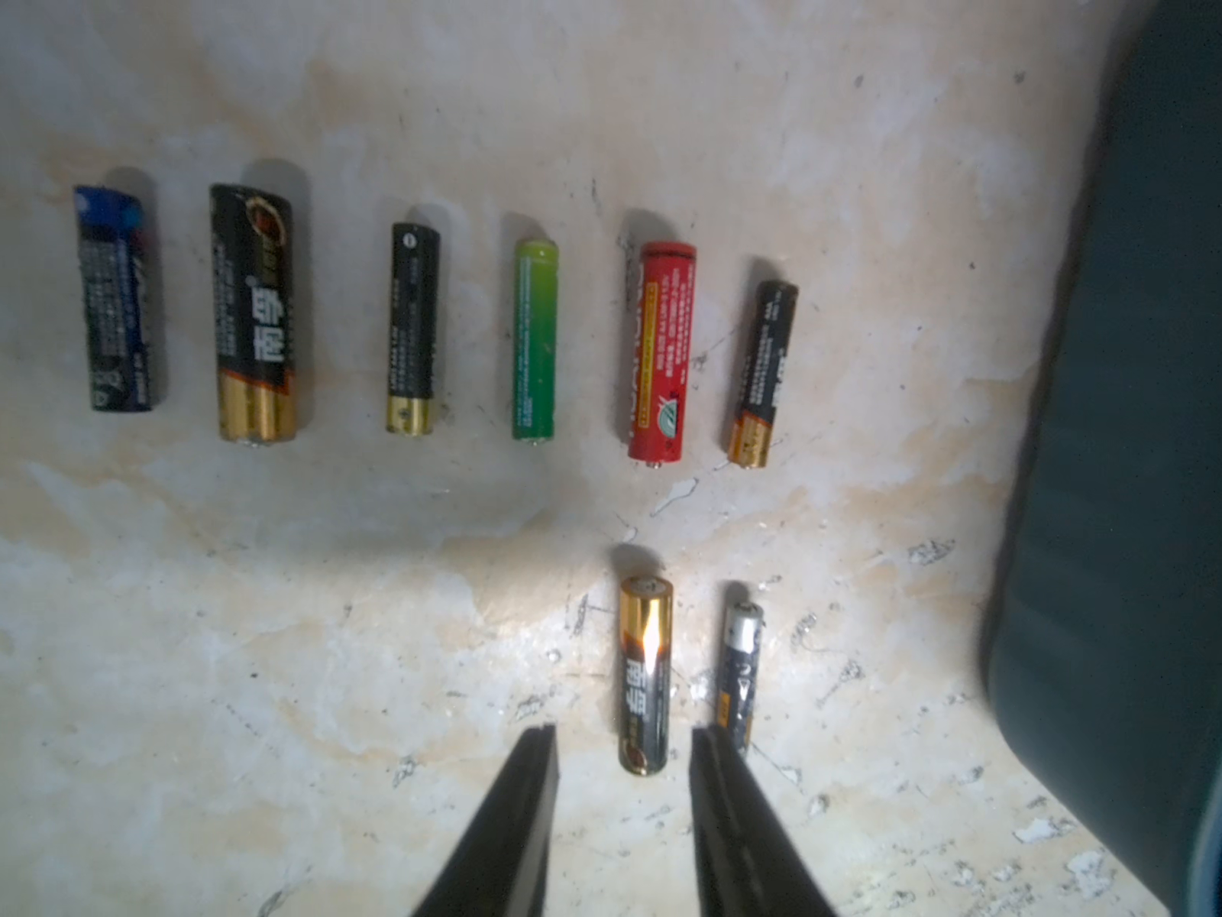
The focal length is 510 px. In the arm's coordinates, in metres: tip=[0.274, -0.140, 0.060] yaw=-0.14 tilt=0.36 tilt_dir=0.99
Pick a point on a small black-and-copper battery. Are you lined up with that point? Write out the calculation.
Small black-and-copper battery: pixel (648, 597)
Where the gripper would land: (612, 639)
Gap right in the image ≈ 0.008 m
Gap up in the image ≈ 0.012 m
Image right, in the arm's axes = (cos(yaw), sin(yaw)) = (cos(-0.14), sin(-0.14)) = (0.990, -0.140)
Image up, in the arm's axes = (-sin(yaw), cos(yaw)) = (0.140, 0.990)
Move = gap right × image right + gap up × image up = 0.008 × (0.990, -0.140) + 0.012 × (0.140, 0.990) = (0.010, 0.011) m
Target = tip + move = (0.274, -0.140) + (0.010, 0.011) = (0.284, -0.129) m
Distance to move = √(0.010² + 0.011²) = 0.015 m
Lined up (within 0.02 m)? 0.015 < 0.02, so yes
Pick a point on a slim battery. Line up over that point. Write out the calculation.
Slim battery: pixel (108, 212)
Where the gripper would land: (612, 639)
Gap right in the image ≈ -0.100 m
Gap up in the image ≈ 0.096 m
Image right, in the arm's axes = (cos(yaw), sin(yaw)) = (cos(-0.14), sin(-0.14)) = (0.990, -0.140)
Image up, in the arm's axes = (-sin(yaw), cos(yaw)) = (0.140, 0.990)
Move = gap right × image right + gap up × image up = -0.100 × (0.990, -0.140) + 0.096 × (0.140, 0.990) = (-0.086, 0.109) m
Target = tip + move = (0.274, -0.140) + (-0.086, 0.109) = (0.188, -0.031) m
Distance to move = √((-0.086)² + 0.109²) = 0.139 m
Lined up to begin with (within 0.02 m)? 0.139 ≥ 0.02, so no
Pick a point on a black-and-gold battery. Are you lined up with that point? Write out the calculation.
Black-and-gold battery: pixel (764, 364)
Where the gripper would land: (612, 639)
Gap right in the image ≈ 0.037 m
Gap up in the image ≈ 0.067 m
Image right, in the arm's axes = (cos(yaw), sin(yaw)) = (cos(-0.14), sin(-0.14)) = (0.990, -0.140)
Image up, in the arm's axes = (-sin(yaw), cos(yaw)) = (0.140, 0.990)
Move = gap right × image right + gap up × image up = 0.037 × (0.990, -0.140) + 0.067 × (0.140, 0.990) = (0.046, 0.061) m
Target = tip + move = (0.274, -0.140) + (0.046, 0.061) = (0.320, -0.079) m
Distance to move = √(0.046² + 0.061²) = 0.076 m
Lined up (within 0.02 m)? 0.076 ≥ 0.02, so no
